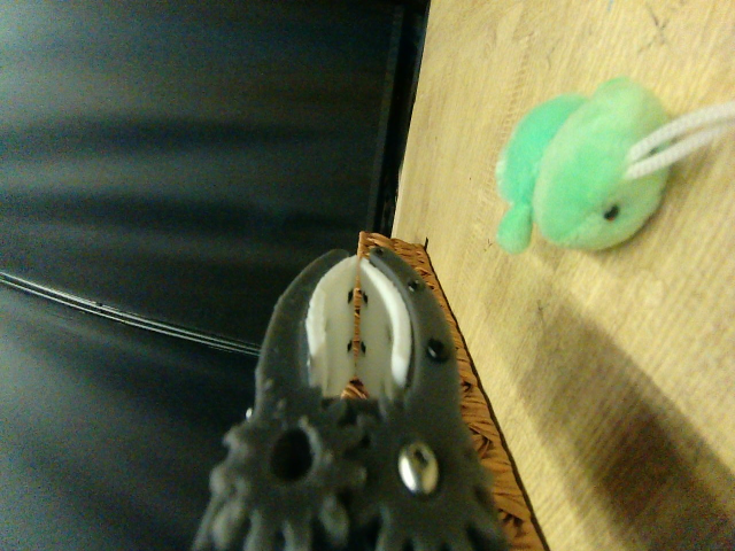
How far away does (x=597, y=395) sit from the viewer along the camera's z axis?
97 millimetres

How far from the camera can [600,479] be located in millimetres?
91

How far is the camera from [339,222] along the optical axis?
0.652 m

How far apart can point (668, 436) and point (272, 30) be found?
69.1cm

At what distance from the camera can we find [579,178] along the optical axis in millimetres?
87

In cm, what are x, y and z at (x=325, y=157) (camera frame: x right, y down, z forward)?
(-5.4, -16.6, 62.4)

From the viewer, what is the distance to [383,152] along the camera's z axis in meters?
0.614

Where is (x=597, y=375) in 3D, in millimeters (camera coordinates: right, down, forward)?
(71, 38, 98)

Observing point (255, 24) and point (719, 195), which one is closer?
point (719, 195)

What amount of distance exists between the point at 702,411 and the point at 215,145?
2.278ft

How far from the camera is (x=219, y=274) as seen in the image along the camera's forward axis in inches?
27.15

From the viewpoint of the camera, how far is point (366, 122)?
604 millimetres

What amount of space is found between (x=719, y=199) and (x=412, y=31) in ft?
1.978

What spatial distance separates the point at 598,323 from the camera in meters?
0.100

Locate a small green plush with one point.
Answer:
[585, 165]

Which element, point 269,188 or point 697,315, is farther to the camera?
point 269,188

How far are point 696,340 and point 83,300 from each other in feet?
3.067
